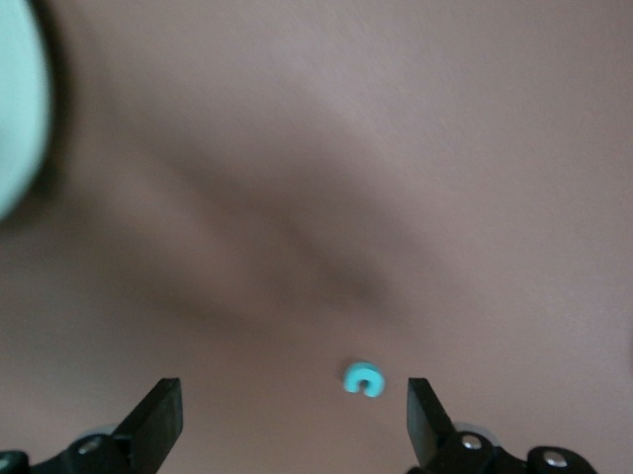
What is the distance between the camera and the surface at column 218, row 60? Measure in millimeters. 201
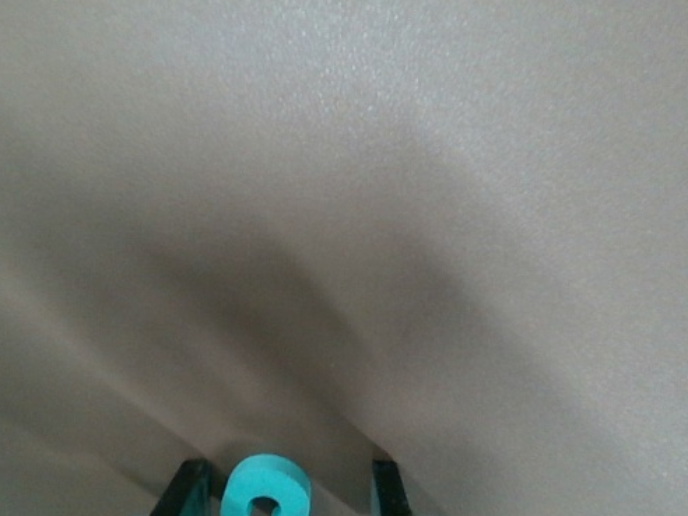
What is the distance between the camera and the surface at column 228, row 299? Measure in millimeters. 139
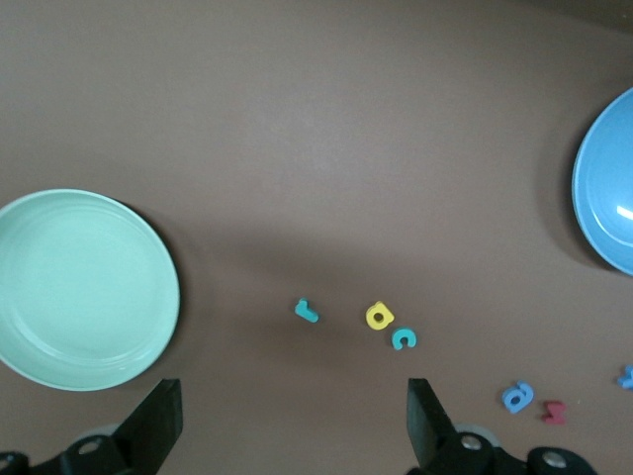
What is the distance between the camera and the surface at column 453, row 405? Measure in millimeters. 417
